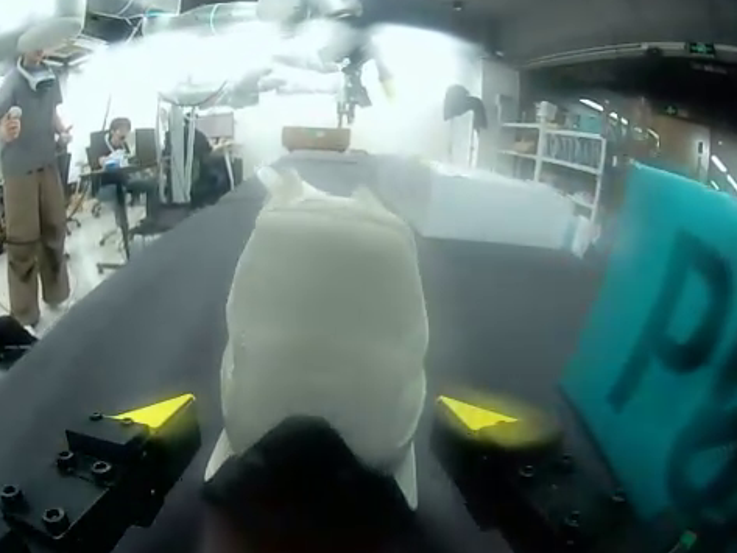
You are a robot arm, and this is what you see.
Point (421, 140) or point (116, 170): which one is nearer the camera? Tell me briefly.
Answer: Of point (421, 140) and point (116, 170), the one in front from the camera's view is point (116, 170).
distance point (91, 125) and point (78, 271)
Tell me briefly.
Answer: Point (91, 125) and point (78, 271) are 2.57 meters apart.
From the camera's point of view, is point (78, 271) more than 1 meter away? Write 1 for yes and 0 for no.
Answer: 1
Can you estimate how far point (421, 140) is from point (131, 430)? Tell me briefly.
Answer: Point (131, 430) and point (421, 140) are 4.99 meters apart.
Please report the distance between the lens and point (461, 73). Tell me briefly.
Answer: In camera coordinates, point (461, 73) has a depth of 4.16 meters.
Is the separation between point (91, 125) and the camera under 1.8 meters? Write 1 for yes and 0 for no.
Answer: 0
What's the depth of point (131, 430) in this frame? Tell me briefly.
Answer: The estimated depth of point (131, 430) from the camera is 0.06 meters.
